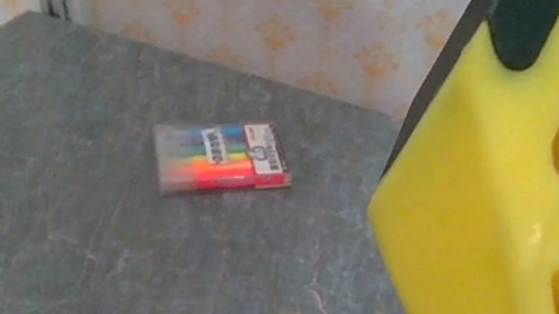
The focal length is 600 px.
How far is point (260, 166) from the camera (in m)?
0.625
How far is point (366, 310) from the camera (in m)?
0.530
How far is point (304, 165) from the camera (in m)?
0.663
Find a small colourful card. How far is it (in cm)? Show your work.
Location: (203, 157)
Endpoints: (158, 158), (282, 153)
Size in pixels = √((282 - 158)² + (158 - 153)²) = 124 px
Actual size ≈ 13.0 cm
Depth = focal length × actual size / size in pixels = 600 × 13.0 / 124 = 62.9 cm
